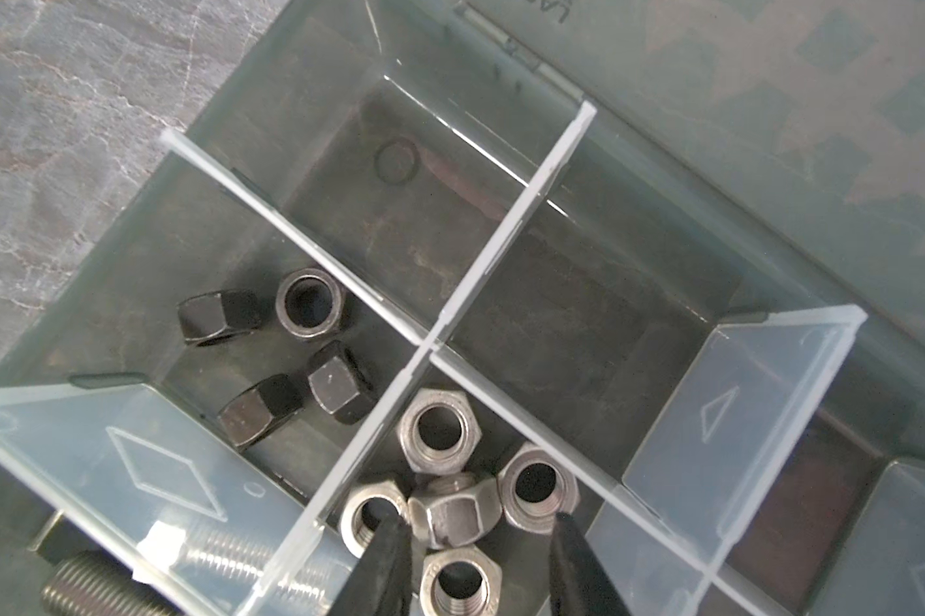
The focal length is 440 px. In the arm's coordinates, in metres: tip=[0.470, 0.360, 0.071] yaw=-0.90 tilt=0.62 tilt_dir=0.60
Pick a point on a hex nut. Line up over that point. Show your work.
Hex nut: pixel (341, 388)
Where the gripper would land: (470, 504)
Gap right in the picture: about -0.036 m
Gap up in the picture: about 0.030 m
Picture right, in the arm's axes = (cos(yaw), sin(yaw)) = (cos(-0.90), sin(-0.90)) = (0.622, -0.783)
Picture up, in the arm's axes = (-sin(yaw), cos(yaw)) = (0.783, 0.622)
Move = gap right * picture right + gap up * picture up = -0.036 * (0.622, -0.783) + 0.030 * (0.783, 0.622) = (0.001, 0.047) m
New position = tip + move = (0.470, 0.360) + (0.001, 0.047) = (0.471, 0.407) m
Length of the move = sqrt(0.001^2 + 0.047^2) = 0.047 m
Lined up before the move (within 0.02 m)? 0.047 >= 0.02, so no
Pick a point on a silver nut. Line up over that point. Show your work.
Silver nut: pixel (462, 576)
Where the gripper would land: (470, 504)
Gap right in the picture: about -0.002 m
Gap up in the picture: about -0.025 m
Picture right, in the arm's axes = (cos(yaw), sin(yaw)) = (cos(-0.90), sin(-0.90)) = (0.622, -0.783)
Picture up, in the arm's axes = (-sin(yaw), cos(yaw)) = (0.783, 0.622)
Move = gap right * picture right + gap up * picture up = -0.002 * (0.622, -0.783) + (-0.025) * (0.783, 0.622) = (-0.021, -0.014) m
New position = tip + move = (0.470, 0.360) + (-0.021, -0.014) = (0.449, 0.346) m
Length of the move = sqrt((-0.021)^2 + (-0.014)^2) = 0.025 m
Lined up before the move (within 0.02 m)? 0.025 >= 0.02, so no
